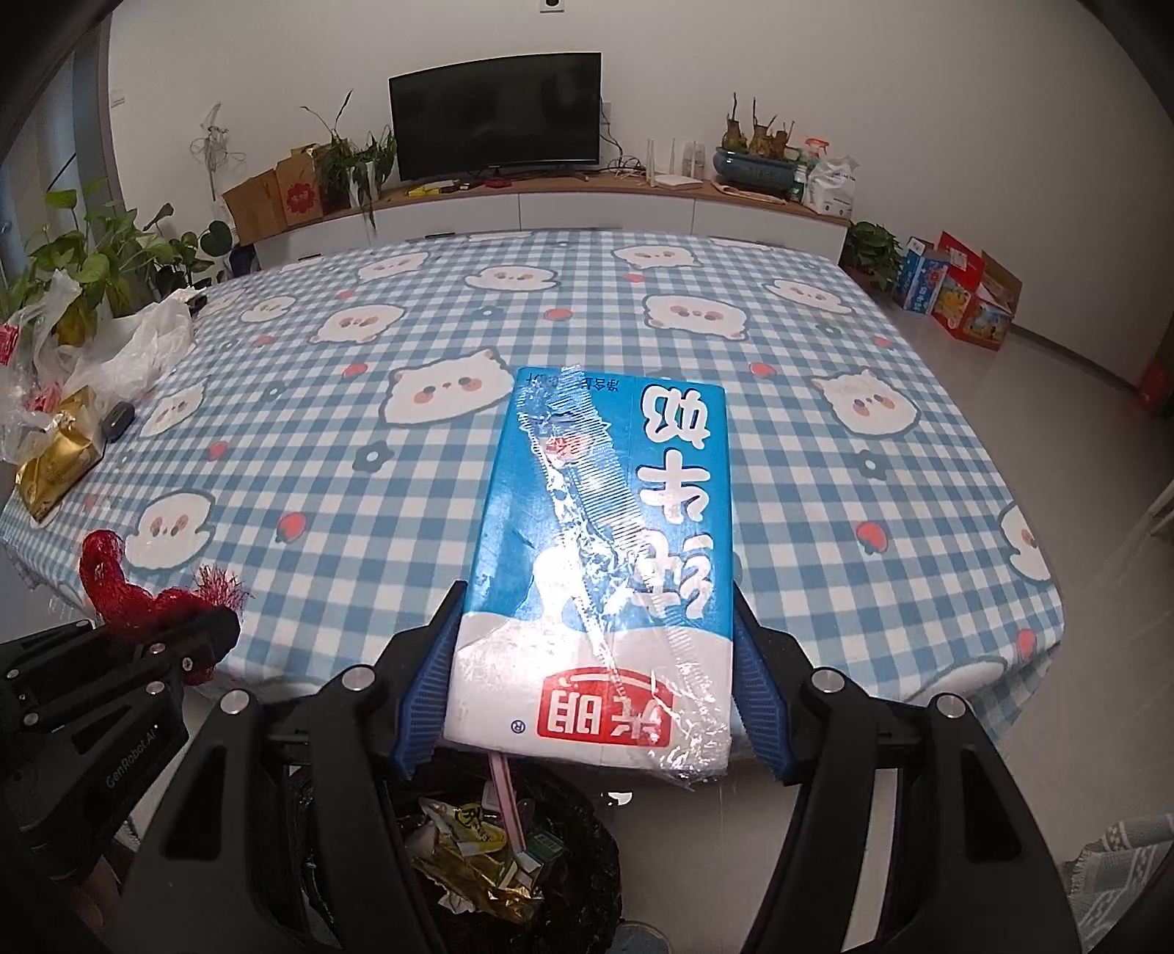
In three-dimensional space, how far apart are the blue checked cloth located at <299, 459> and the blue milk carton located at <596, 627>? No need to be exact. I get 28 cm.
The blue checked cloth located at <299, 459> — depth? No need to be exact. Around 27 cm.
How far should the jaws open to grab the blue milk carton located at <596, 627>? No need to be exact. About 6 cm.
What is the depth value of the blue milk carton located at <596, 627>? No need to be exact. 10 cm from the camera.
